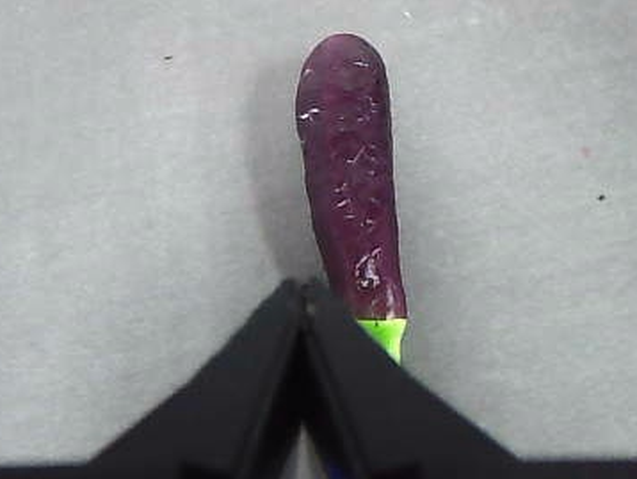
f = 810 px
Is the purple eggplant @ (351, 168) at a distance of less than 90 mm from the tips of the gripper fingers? no
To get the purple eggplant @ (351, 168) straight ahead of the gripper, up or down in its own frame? down
